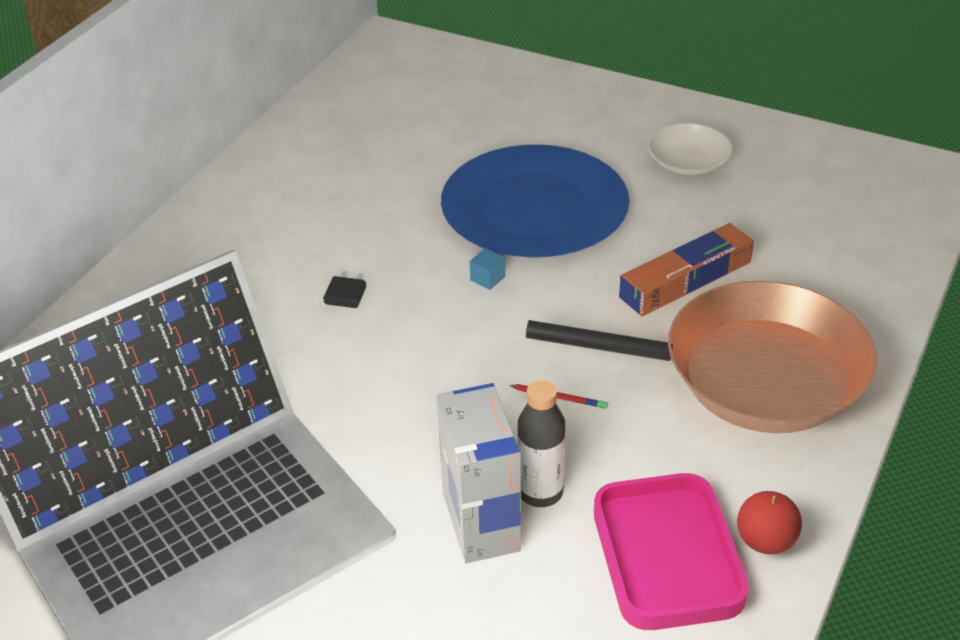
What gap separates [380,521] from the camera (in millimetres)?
1413

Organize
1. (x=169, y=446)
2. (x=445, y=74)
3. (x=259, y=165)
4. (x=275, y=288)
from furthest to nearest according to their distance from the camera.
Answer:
(x=445, y=74), (x=259, y=165), (x=275, y=288), (x=169, y=446)

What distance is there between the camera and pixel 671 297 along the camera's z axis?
1.676m

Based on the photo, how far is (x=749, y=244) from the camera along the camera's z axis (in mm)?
1711

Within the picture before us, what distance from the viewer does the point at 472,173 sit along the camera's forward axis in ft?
6.170

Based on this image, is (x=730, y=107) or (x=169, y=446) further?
(x=730, y=107)

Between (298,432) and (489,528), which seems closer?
(489,528)

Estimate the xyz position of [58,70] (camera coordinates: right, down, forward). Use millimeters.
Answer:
(-505, -299, 1594)

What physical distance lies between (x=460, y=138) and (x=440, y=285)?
13.22 inches

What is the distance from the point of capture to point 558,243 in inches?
69.29

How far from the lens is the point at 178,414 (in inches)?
57.59

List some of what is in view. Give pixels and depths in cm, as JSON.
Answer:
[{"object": "laptop", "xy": [170, 467], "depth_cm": 146.9}, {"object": "block", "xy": [487, 269], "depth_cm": 168.9}]

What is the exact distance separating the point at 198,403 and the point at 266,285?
11.44 inches

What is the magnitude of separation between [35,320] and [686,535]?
861 millimetres

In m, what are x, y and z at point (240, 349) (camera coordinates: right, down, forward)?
(-0.268, 0.033, 1.488)

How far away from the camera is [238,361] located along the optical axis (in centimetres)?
148.9

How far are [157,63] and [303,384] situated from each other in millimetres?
500

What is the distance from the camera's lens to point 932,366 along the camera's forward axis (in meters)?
2.666
